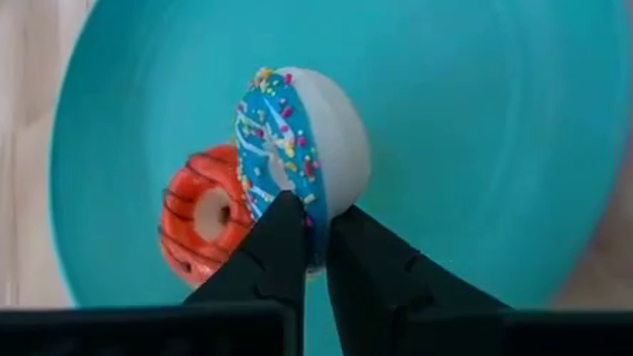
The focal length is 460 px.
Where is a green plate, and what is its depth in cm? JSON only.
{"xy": [486, 45], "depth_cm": 12.9}
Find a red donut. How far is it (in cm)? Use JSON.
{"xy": [201, 215], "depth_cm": 14.0}
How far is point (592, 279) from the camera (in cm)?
10.2
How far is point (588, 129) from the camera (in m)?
0.105
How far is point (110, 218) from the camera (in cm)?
17.7
